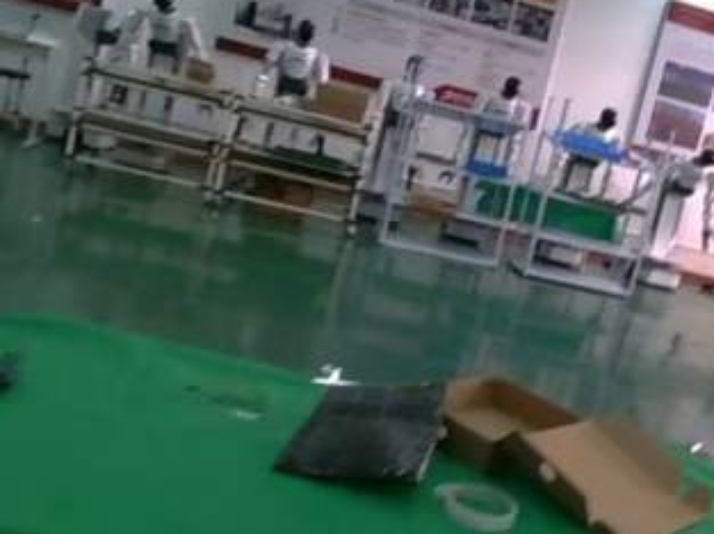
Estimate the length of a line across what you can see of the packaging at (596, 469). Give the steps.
Real span ≈ 40.8 cm
Opposite edges: (454, 384), (689, 525)
Span in the image = sqrt((689 - 454)^2 + (525 - 384)^2) = 274 px
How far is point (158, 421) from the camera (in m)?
1.09
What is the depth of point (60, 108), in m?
7.67
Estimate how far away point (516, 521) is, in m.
1.07
